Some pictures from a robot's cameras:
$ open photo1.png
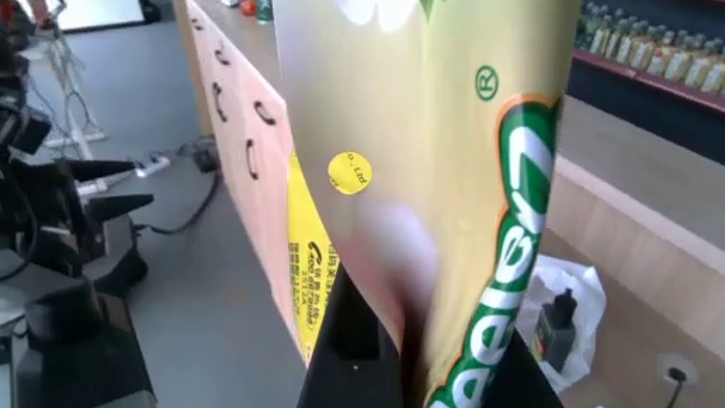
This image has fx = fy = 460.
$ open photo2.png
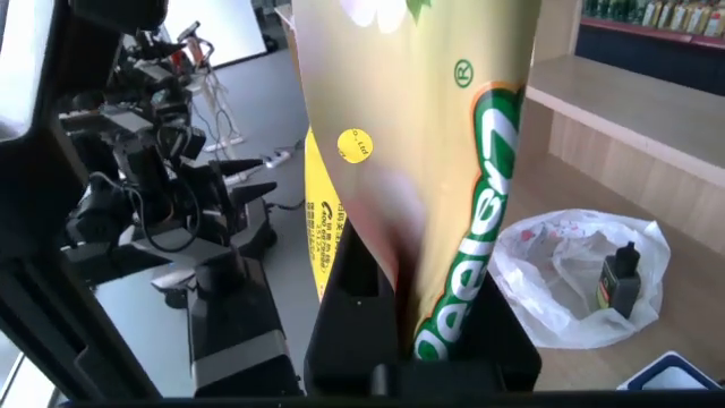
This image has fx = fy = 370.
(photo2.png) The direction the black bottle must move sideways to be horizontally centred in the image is left.
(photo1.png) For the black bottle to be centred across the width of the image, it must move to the left.
